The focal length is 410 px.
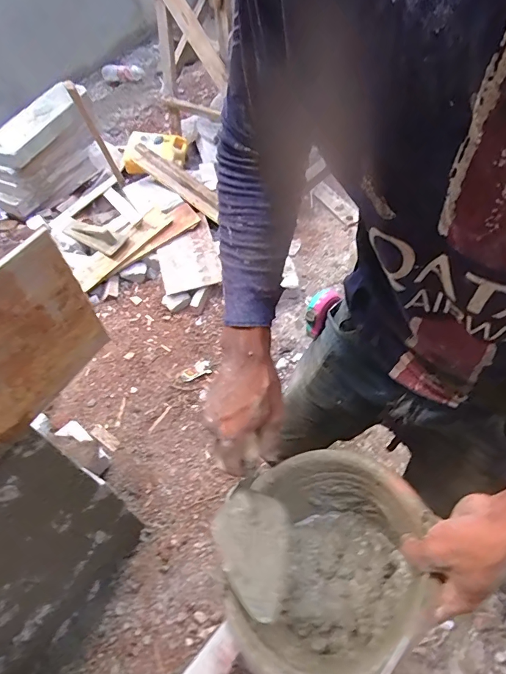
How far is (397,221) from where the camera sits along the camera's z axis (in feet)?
0.954

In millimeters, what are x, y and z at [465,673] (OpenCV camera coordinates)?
(505, 799, 924)

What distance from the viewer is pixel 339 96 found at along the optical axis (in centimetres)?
25.1

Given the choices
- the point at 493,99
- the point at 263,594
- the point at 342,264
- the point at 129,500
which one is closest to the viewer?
the point at 493,99

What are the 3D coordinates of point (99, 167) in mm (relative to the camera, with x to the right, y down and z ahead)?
(-747, -820, 2069)

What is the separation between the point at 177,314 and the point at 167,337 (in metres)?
0.119

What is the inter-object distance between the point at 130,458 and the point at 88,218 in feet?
3.869

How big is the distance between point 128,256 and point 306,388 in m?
1.262

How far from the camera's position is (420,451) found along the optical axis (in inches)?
32.08

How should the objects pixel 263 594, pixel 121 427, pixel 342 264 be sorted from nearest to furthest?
pixel 263 594, pixel 121 427, pixel 342 264

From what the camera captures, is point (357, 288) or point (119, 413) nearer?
point (357, 288)

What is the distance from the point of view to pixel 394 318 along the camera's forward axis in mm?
510

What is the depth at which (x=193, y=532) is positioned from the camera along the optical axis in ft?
3.687

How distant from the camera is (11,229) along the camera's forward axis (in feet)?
6.512

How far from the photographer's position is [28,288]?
562 mm

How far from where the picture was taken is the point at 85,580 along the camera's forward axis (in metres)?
0.985

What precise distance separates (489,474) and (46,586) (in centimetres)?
90.1

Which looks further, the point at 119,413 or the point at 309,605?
the point at 119,413

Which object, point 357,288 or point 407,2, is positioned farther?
point 357,288

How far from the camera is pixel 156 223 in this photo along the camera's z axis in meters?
1.754

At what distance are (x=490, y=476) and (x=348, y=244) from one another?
53.26 inches

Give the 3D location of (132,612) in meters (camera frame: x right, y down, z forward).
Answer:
(-0.310, 0.706, 1.009)

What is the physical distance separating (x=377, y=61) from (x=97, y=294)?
5.166 feet
